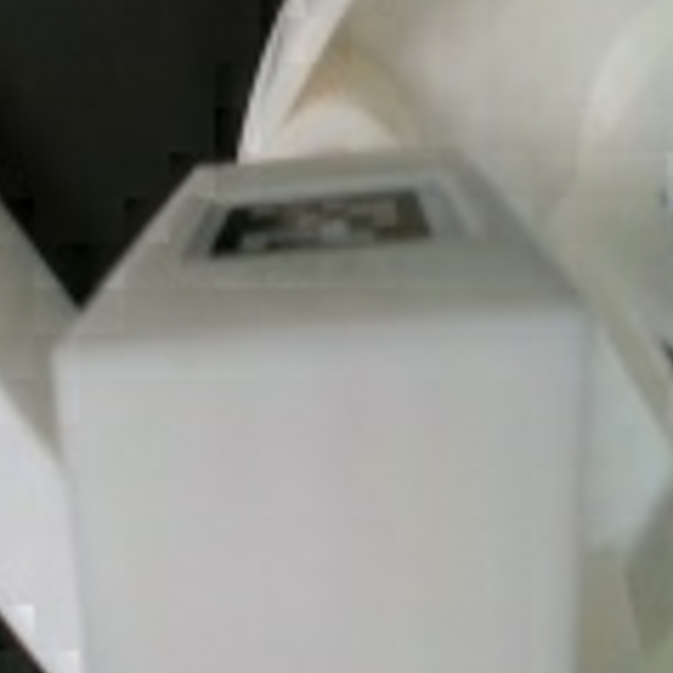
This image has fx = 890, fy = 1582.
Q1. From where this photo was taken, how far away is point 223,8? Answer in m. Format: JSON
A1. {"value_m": 0.164}

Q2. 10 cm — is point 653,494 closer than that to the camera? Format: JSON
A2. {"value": false}

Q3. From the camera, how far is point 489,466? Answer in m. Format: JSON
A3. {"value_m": 0.066}

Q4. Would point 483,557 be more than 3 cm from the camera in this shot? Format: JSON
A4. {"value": true}

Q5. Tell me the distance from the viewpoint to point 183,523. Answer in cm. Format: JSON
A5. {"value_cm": 6.5}

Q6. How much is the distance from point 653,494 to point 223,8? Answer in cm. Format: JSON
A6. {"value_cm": 9.5}

